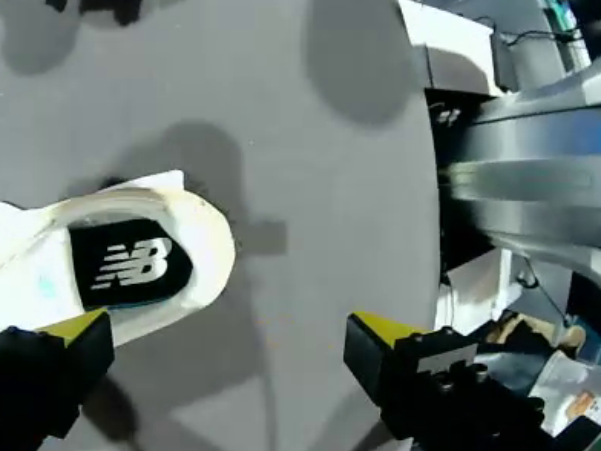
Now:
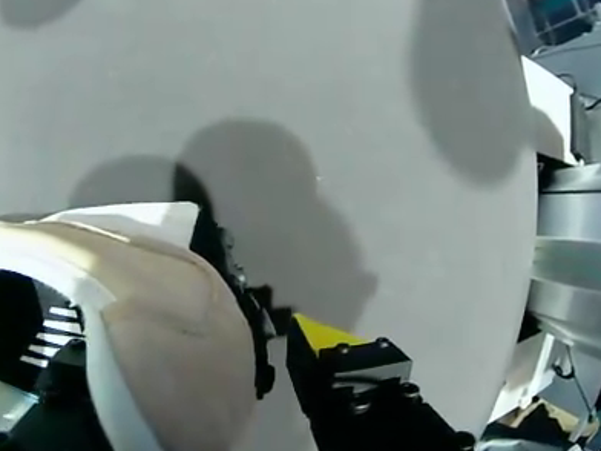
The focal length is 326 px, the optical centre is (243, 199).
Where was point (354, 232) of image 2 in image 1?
[280, 174]
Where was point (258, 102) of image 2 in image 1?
[204, 103]
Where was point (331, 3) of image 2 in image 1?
[245, 24]
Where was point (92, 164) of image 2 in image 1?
[106, 160]
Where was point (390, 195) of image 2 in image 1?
[300, 147]
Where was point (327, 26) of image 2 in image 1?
[243, 42]
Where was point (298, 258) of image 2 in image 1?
[246, 196]
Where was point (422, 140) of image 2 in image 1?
[319, 107]
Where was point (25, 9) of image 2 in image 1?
[28, 60]
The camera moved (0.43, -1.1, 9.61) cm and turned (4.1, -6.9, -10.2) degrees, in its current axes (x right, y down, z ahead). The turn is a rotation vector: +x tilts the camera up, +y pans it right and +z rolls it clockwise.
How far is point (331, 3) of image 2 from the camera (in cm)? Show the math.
Match in image 1: (245, 24)
Lens distortion: too large to triangulate
Depth ~ 16.5 cm
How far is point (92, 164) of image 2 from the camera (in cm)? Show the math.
Match in image 1: (106, 160)
Lens distortion: too large to triangulate
Depth ~ 14.9 cm
